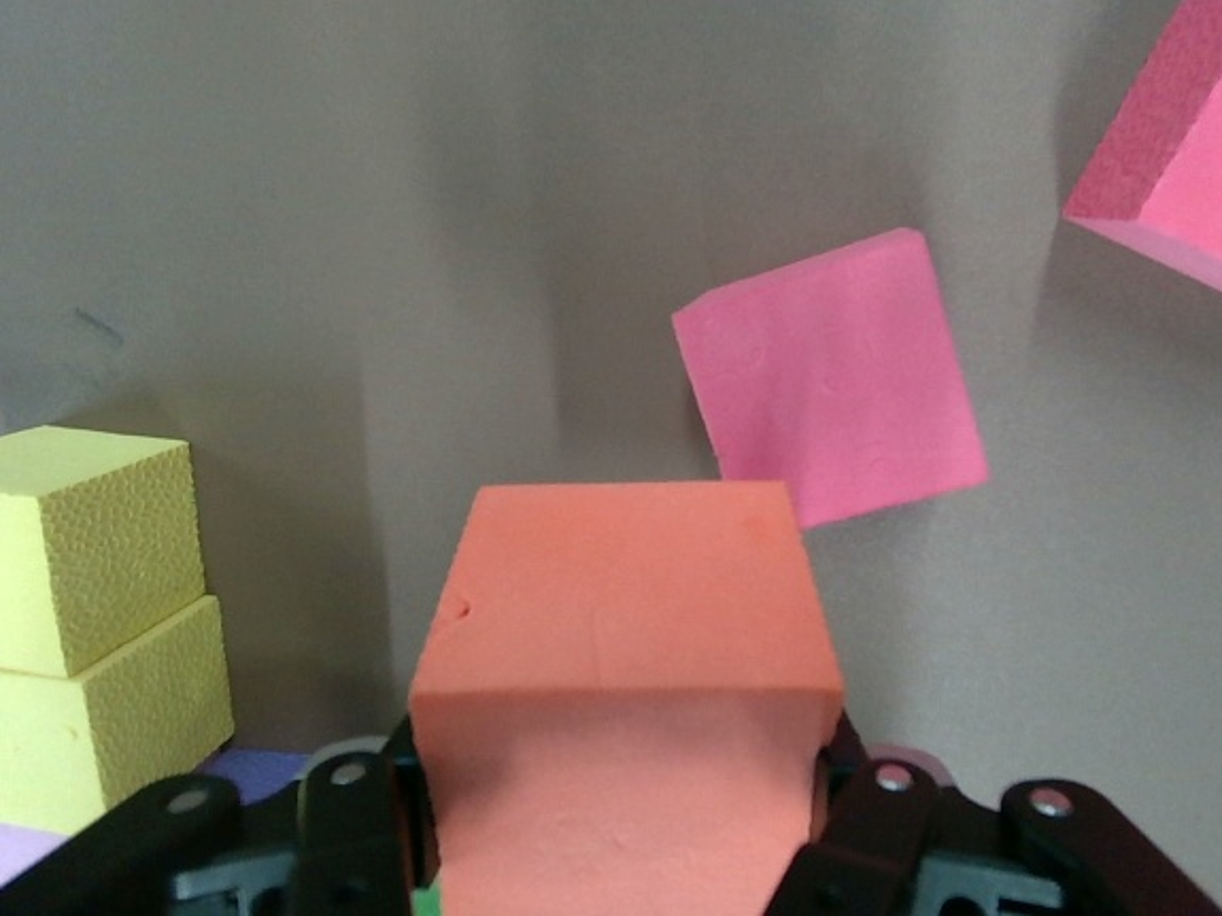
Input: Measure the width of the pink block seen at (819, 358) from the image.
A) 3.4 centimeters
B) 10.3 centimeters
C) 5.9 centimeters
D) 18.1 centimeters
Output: C
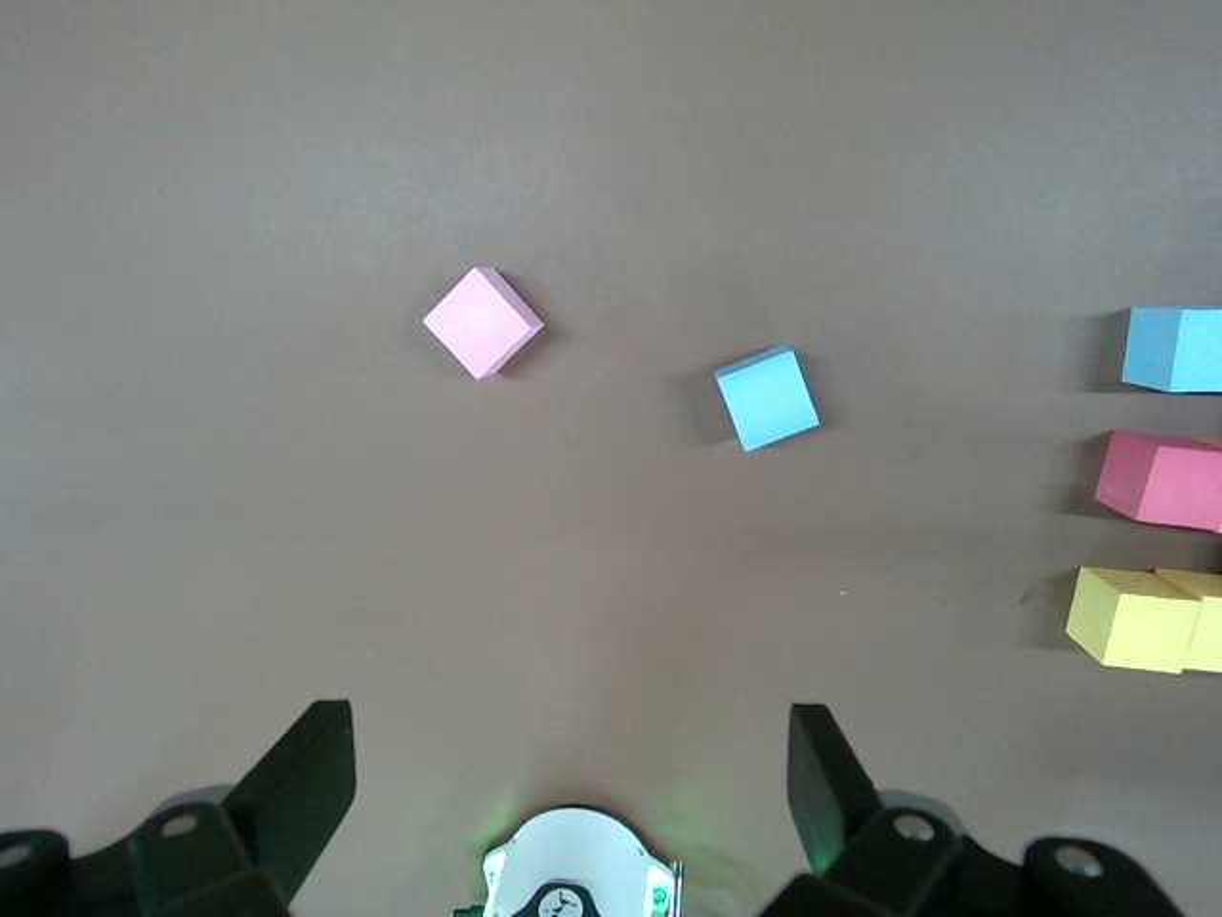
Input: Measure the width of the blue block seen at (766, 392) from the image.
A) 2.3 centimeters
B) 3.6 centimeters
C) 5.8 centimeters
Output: C
